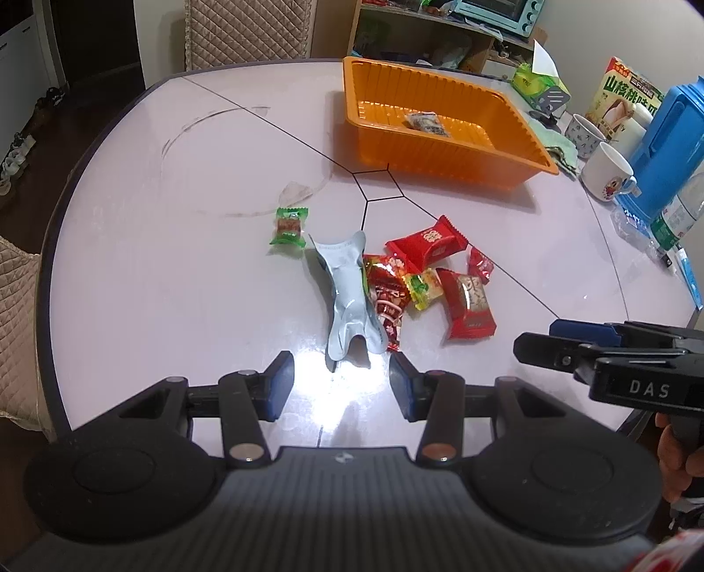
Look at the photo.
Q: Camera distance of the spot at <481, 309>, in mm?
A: Roughly 256 mm.
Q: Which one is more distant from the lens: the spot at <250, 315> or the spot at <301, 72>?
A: The spot at <301, 72>.
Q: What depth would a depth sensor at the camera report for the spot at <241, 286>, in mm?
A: Roughly 265 mm.
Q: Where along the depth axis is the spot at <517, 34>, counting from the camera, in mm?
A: Roughly 1012 mm.
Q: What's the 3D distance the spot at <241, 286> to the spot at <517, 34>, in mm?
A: Roughly 1590 mm.
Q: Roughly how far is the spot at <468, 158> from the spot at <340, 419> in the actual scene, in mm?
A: Roughly 308 mm.
